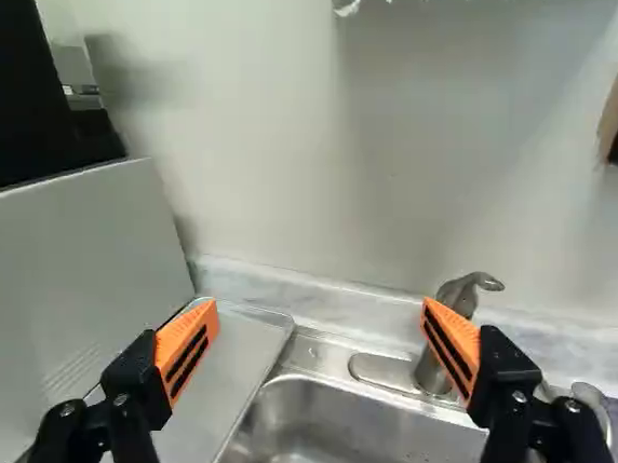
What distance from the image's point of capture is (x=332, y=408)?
0.394 metres

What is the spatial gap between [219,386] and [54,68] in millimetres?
464

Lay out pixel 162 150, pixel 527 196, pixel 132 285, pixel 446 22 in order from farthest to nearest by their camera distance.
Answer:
1. pixel 162 150
2. pixel 132 285
3. pixel 527 196
4. pixel 446 22

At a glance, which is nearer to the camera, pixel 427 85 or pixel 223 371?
pixel 427 85

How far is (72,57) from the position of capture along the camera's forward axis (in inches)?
13.13

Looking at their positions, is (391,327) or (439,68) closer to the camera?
(439,68)

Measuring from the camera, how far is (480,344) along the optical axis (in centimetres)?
11.5

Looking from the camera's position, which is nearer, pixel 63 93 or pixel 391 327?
pixel 63 93

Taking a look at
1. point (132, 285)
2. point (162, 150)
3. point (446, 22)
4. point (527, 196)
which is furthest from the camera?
point (162, 150)

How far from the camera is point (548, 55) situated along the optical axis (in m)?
0.273

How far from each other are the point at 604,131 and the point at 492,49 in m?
0.156

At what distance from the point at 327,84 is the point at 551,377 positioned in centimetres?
56.7

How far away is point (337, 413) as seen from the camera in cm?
39.3

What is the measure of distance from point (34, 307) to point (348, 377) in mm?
421

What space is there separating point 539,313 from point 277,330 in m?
0.444

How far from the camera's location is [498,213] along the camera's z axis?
352mm

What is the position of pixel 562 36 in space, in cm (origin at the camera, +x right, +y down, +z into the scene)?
(27.0, -20.9, 26.3)

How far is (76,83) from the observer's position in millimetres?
336

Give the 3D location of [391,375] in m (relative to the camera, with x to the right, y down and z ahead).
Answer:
(0.131, 0.229, 0.388)

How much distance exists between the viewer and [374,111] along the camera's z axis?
0.357 metres

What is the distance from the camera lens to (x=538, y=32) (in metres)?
0.270

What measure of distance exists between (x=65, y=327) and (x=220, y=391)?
0.223 m

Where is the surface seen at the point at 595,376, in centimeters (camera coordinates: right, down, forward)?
(44.8, 22.6, 35.5)
